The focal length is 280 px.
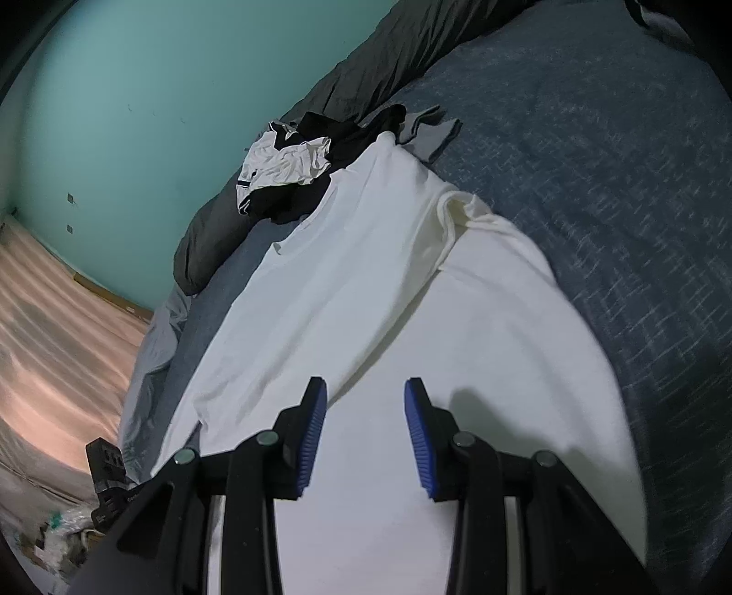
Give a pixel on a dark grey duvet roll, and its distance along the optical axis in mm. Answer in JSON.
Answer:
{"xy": [213, 240], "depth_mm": 888}

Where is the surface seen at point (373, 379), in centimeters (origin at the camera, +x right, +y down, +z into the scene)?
(0.5, 4.1, 17.9)

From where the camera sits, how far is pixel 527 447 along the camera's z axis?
0.10 m

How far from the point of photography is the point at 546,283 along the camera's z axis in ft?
0.40

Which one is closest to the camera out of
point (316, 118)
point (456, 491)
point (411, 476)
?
point (456, 491)

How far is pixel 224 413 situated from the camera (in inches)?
13.01

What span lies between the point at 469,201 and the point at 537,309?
0.299 feet

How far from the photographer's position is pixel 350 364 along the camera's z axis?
0.646ft

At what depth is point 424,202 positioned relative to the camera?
20.5 cm

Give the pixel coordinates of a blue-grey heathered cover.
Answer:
[617, 192]

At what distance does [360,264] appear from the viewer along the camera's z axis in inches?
9.85

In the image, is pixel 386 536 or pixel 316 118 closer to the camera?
pixel 386 536

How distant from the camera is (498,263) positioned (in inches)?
5.90

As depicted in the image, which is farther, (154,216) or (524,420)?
(154,216)

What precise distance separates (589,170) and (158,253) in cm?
175.1

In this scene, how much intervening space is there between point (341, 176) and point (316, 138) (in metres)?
0.29

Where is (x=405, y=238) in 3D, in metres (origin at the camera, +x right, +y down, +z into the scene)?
(0.030, -0.059, 0.209)

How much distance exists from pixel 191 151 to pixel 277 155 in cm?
67.9

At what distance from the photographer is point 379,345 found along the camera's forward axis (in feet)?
0.62
